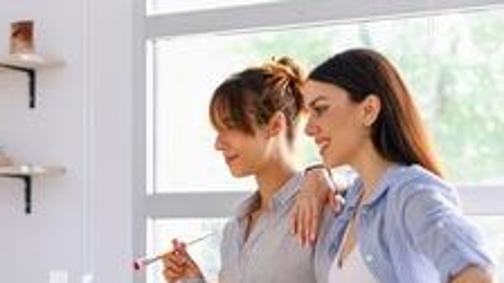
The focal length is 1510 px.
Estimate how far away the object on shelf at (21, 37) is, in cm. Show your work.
Edge pixels: (22, 20), (22, 55)
True size: about 10.2 cm
Size in the image = 55 - 20 = 35 px
Depth = focal length * true size / size in the image = 1510 * 10.2 / 35 = 440.1 cm
